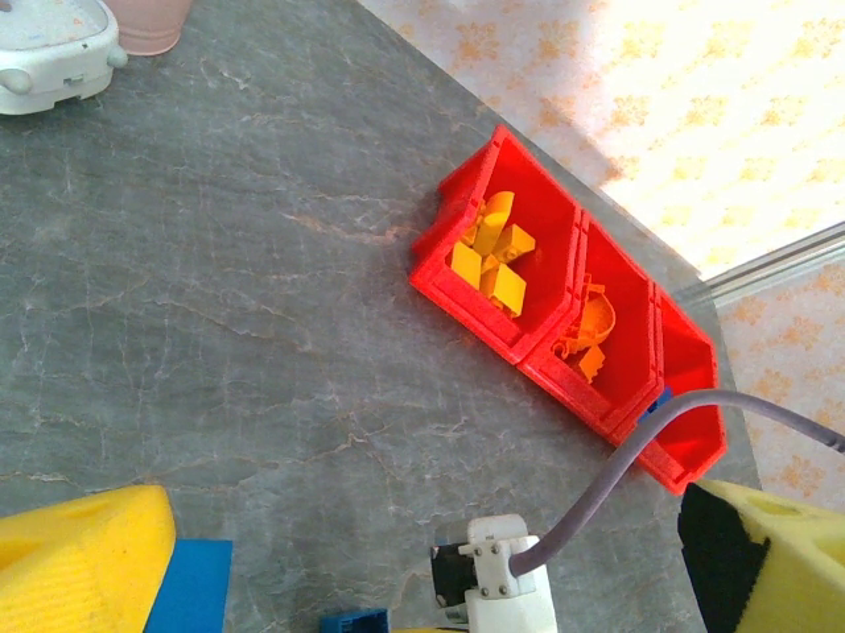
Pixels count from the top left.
how far sideways is the white clock from the tool tip
A. 0.189 metres to the right
B. 0.189 metres to the left
Answer: B
Sideways move to line up with the yellow brick at (503, 286), please.
A. 0.066 metres to the right
B. 0.066 metres to the left
Answer: A
Along the line the hand is pointing, how far ahead of the fingertips does the white clock lie?
A. 0.329 metres
B. 0.227 metres
Answer: B
How far is it, along the gripper's heading, from the fingertips to the yellow brick at (503, 286)?
A. 0.510 metres
B. 0.331 metres
Answer: B
